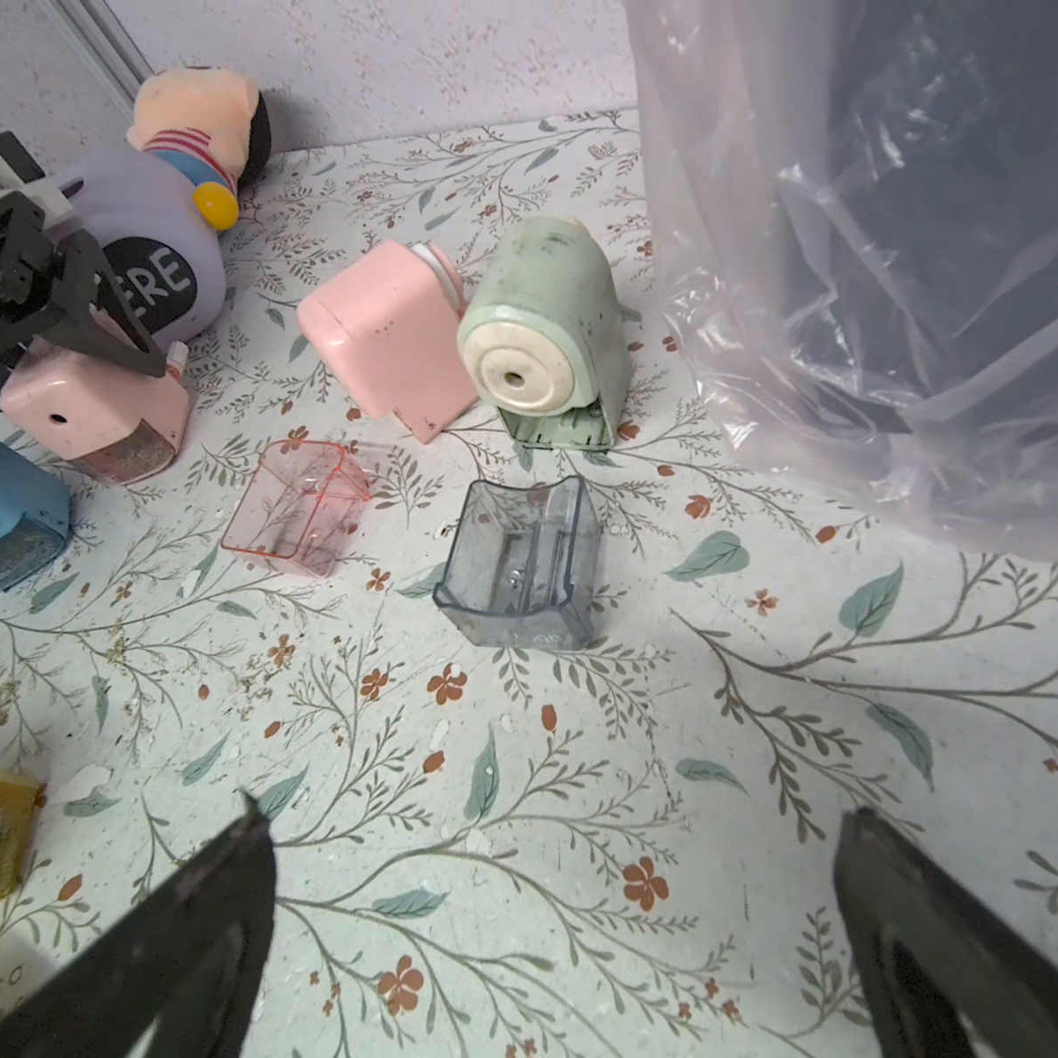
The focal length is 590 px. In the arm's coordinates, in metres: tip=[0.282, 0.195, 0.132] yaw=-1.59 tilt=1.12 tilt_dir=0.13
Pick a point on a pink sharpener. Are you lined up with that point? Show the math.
Pink sharpener: at (88, 413)
Where the gripper would land, going straight down: (677, 921)
Offset right in the picture ≈ -0.306 m
Offset up in the picture ≈ 0.233 m
Picture right, in the arm's axes = (cos(yaw), sin(yaw)) = (cos(-1.59), sin(-1.59)) = (-0.019, -1.000)
Picture up, in the arm's axes = (-sin(yaw), cos(yaw)) = (1.000, -0.019)
Move = offset right × picture right + offset up × picture up = -0.306 × (-0.019, -1.000) + 0.233 × (1.000, -0.019) = (0.239, 0.302) m
New position = tip + move = (0.282, 0.195) + (0.239, 0.302) = (0.521, 0.497) m
Distance to move = √(0.239² + 0.302²) = 0.385 m
Lined up (within 0.02 m)? 0.385 ≥ 0.02, so no
